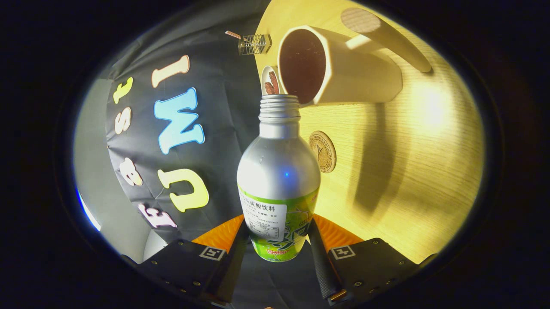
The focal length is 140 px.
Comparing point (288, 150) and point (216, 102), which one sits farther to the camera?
point (216, 102)

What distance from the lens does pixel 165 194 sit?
630 mm

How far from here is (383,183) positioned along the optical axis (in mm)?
160

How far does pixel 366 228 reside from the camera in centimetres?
20.4

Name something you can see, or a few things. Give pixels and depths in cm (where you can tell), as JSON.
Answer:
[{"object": "bottle", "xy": [278, 180], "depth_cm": 8.2}, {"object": "cup", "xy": [339, 69]}]

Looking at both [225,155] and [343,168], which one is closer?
[343,168]

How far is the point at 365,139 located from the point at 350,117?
0.046 metres

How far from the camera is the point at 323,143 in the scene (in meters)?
0.281

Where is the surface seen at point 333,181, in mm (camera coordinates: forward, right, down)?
(290, 118, 55)

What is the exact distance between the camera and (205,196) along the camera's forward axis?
0.689 metres

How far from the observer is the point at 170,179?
621mm

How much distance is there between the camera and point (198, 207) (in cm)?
69.5

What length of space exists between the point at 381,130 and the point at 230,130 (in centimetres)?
64.0

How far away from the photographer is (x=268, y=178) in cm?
8.3

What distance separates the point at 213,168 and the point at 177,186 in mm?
284

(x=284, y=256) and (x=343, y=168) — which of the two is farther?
(x=343, y=168)

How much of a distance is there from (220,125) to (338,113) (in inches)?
22.91

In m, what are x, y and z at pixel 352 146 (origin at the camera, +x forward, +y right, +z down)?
(0.209, 0.118, -0.025)
